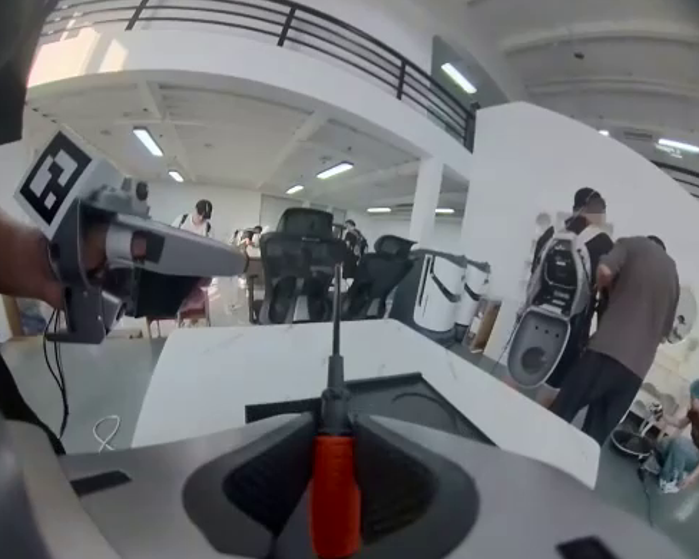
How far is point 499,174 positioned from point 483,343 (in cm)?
234.2

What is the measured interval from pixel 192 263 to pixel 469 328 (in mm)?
2980

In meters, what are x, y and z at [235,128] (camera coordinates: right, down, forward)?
(-1.585, -2.221, 2.601)

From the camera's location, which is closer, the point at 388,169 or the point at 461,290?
the point at 461,290

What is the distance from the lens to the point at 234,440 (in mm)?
66

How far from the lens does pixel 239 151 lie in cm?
337.8

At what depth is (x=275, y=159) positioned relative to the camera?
3.708 meters

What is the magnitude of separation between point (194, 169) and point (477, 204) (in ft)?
19.041

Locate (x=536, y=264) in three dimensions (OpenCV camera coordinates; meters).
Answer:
(1.180, -0.126, 1.145)

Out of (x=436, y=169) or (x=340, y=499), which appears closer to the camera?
(x=340, y=499)

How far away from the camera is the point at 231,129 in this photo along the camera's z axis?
8.675ft

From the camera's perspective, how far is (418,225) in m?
2.792

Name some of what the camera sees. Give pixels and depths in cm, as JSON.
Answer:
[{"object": "red-handled screwdriver", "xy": [337, 492], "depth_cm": 7.5}]

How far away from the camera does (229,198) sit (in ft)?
16.595

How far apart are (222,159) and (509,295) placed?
5389mm

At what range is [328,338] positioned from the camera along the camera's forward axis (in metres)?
0.546

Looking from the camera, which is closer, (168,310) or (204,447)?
(204,447)

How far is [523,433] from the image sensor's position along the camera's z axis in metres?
0.284
